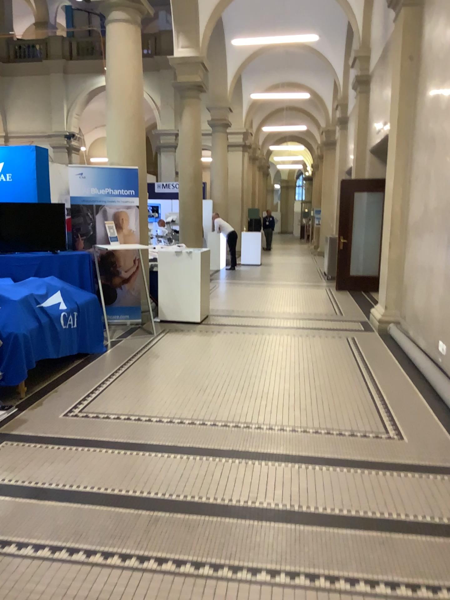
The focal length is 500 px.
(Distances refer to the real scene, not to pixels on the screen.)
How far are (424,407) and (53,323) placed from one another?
3.17m

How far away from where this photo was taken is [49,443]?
3186mm

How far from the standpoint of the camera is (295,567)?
2.10 m

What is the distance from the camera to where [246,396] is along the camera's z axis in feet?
13.5

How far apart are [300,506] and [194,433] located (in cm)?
103

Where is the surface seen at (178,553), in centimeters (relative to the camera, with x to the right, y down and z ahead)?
(-20, 114, 218)

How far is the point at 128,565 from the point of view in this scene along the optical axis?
2.10 m

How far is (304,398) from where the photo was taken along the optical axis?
408 centimetres

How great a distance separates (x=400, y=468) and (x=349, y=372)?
1.79 meters

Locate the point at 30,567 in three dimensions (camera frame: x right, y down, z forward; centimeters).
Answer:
(-81, 114, 207)

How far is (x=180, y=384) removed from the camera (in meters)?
4.38

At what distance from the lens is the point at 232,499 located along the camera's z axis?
8.61 ft

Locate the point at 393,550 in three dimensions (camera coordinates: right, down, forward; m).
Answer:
(0.76, 1.15, 2.22)

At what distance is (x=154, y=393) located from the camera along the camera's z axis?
13.6 ft

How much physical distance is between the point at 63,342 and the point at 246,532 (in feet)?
8.92

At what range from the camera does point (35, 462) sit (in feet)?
9.68

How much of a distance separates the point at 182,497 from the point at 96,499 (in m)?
0.45
